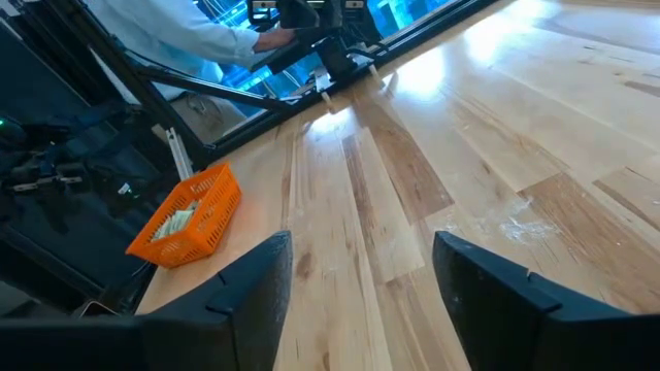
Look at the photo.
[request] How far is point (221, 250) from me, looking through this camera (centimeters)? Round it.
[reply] 42cm, roughly.
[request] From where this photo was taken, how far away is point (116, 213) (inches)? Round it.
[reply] Its depth is about 32in.
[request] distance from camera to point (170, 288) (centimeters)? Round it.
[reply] About 42cm from the camera.
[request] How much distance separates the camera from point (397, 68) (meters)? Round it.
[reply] It's 0.62m away.
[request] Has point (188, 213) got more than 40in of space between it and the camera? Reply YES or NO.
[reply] NO
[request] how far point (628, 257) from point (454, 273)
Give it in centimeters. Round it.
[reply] It comes to 17cm.
